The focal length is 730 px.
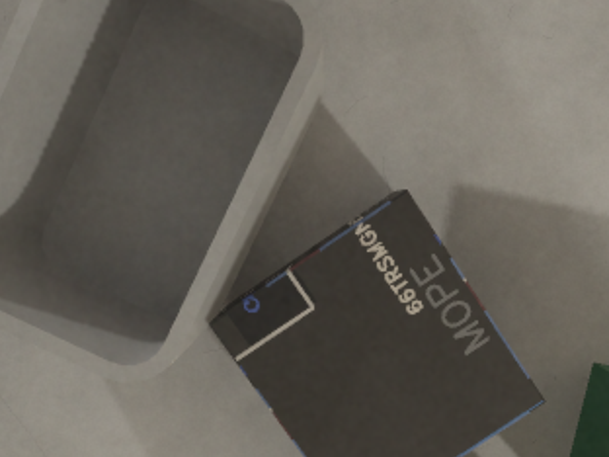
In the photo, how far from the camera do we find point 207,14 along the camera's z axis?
24.8 cm

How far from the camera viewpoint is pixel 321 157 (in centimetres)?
25.1

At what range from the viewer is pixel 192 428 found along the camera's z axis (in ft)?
0.839

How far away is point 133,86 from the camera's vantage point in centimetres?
24.9

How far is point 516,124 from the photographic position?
9.77 inches

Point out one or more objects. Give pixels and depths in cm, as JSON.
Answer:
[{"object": "box", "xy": [377, 358], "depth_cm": 20.9}]

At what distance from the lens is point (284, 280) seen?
0.209 m

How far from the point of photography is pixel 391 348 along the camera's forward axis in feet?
0.685
